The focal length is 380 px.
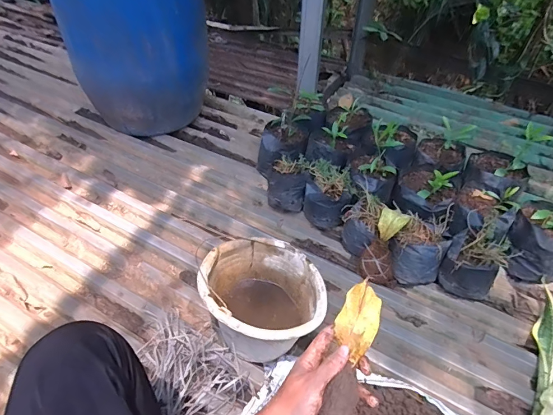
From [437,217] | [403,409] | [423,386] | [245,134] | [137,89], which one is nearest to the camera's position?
[403,409]

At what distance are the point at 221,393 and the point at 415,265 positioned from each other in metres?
0.516

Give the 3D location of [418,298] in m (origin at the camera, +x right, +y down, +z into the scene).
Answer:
(0.341, 0.218, 0.923)

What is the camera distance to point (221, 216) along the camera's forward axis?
1076mm

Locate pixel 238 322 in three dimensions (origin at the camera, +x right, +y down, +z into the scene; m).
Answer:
(-0.065, 0.199, 0.659)

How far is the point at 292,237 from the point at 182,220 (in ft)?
1.028

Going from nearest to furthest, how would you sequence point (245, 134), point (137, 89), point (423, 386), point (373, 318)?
point (373, 318), point (423, 386), point (137, 89), point (245, 134)

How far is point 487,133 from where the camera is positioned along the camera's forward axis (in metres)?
1.390

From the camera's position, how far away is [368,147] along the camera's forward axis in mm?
1156

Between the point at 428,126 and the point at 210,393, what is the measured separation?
1.195 meters

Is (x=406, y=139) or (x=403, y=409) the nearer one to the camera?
(x=403, y=409)

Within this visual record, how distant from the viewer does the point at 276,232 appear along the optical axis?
107.1 centimetres

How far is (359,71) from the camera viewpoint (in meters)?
1.759

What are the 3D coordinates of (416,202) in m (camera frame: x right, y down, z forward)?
(0.362, -0.014, 0.989)

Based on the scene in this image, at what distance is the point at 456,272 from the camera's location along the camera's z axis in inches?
34.27

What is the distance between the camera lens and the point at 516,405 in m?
0.739

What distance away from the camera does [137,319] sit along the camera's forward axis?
0.872 metres

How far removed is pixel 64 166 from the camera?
3.978 feet

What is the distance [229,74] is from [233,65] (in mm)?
91

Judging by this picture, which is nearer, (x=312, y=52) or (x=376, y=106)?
(x=312, y=52)

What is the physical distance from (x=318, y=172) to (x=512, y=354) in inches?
24.12

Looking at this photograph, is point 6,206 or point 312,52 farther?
point 312,52

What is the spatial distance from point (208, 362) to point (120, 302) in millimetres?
271
